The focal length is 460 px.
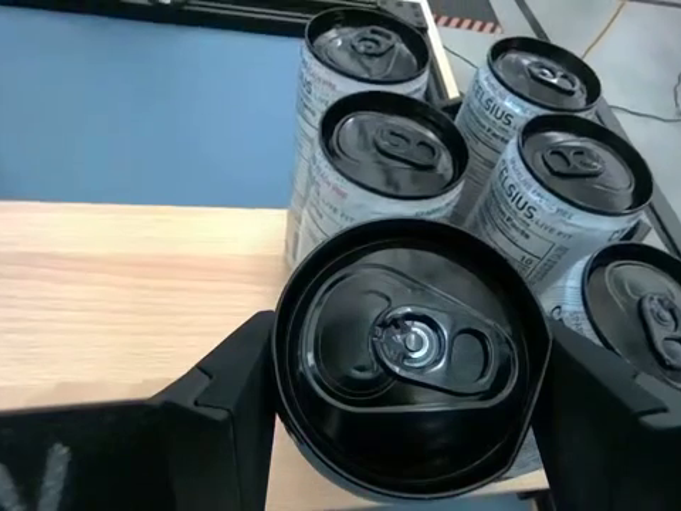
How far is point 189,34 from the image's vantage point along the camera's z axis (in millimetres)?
513

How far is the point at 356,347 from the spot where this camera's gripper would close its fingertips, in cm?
2.0

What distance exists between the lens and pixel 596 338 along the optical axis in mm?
128

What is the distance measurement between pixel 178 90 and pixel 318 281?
426 millimetres

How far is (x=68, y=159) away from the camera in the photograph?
38.8 cm

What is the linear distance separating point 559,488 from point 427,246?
0.055 meters

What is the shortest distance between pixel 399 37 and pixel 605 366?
17.7 cm

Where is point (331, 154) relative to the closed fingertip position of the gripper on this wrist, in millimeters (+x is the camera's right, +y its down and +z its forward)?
(-19, -54, 50)

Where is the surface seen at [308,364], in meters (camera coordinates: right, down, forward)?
(-0.006, 0.021, 0.091)

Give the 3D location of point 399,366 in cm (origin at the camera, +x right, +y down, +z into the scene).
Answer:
(1.2, 2.2, 8.9)

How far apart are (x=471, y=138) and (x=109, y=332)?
0.741ft

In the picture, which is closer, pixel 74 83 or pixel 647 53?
pixel 74 83

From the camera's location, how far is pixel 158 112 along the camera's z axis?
1.431 feet

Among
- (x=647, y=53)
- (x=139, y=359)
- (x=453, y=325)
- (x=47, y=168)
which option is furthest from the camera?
(x=647, y=53)

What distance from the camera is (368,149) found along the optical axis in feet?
0.527

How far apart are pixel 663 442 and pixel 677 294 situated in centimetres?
10.7

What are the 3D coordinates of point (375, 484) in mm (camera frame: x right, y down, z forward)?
(7, 43, 85)

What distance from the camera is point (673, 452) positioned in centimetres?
5.9

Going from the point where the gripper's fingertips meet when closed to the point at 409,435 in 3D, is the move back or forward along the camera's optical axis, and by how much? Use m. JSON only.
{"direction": "back", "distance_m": 0.022}

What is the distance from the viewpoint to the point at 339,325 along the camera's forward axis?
95 mm

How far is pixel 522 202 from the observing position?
170 millimetres

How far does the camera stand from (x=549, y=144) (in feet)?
0.581

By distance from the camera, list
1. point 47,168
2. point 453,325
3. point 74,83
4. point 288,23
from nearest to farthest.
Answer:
1. point 453,325
2. point 47,168
3. point 74,83
4. point 288,23

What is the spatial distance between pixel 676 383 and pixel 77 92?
1.629 ft

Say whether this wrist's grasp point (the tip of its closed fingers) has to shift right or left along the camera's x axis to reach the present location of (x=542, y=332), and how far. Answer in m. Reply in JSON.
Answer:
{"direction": "right", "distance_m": 0.026}

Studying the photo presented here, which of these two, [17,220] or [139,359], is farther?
[17,220]

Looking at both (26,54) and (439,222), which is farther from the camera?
(26,54)
